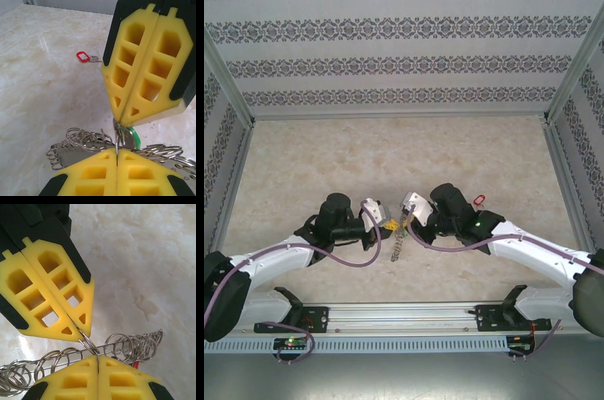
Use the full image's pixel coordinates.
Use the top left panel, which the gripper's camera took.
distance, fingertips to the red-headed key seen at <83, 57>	34 centimeters
